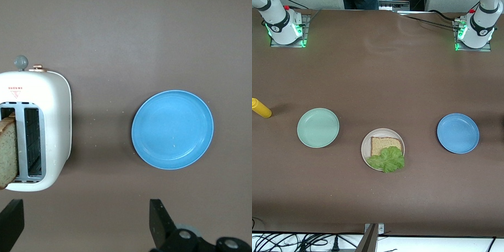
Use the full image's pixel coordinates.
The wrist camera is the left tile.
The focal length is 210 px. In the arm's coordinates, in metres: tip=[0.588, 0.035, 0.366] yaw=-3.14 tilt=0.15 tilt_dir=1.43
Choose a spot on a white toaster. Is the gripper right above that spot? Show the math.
White toaster: pixel (56, 121)
Going straight down, the gripper lands at: (99, 112)
Gap right in the image ≈ -0.075 m
Gap up in the image ≈ 0.013 m, ignoring height (the point only appears below the landing spot because of the viewpoint)
Image right, in the arm's axes = (cos(yaw), sin(yaw)) = (cos(-3.14), sin(-3.14)) = (-1.000, -0.002)
Image up, in the arm's axes = (-sin(yaw), cos(yaw)) = (0.002, -1.000)
Move = gap right * image right + gap up * image up = -0.075 * (-1.000, -0.002) + 0.013 * (0.002, -1.000) = (0.075, -0.013) m
Target = tip + move = (0.588, 0.035) + (0.075, -0.013) = (0.663, 0.022) m
Distance to move = sqrt(0.075^2 + (-0.013)^2) = 0.076 m
Lined up (within 0.02 m)? 0.076 >= 0.02, so no
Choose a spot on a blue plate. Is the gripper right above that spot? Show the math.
Blue plate: pixel (171, 129)
Going straight down, the gripper lands at: (99, 112)
Gap right in the image ≈ 0.178 m
Gap up in the image ≈ -0.045 m
Image right, in the arm's axes = (cos(yaw), sin(yaw)) = (cos(-3.14), sin(-3.14)) = (-1.000, -0.002)
Image up, in the arm's axes = (-sin(yaw), cos(yaw)) = (0.002, -1.000)
Move = gap right * image right + gap up * image up = 0.178 * (-1.000, -0.002) + (-0.045) * (0.002, -1.000) = (-0.178, 0.045) m
Target = tip + move = (0.588, 0.035) + (-0.178, 0.045) = (0.410, 0.080) m
Distance to move = sqrt((-0.178)^2 + 0.045^2) = 0.184 m
Lined up (within 0.02 m)? 0.184 >= 0.02, so no
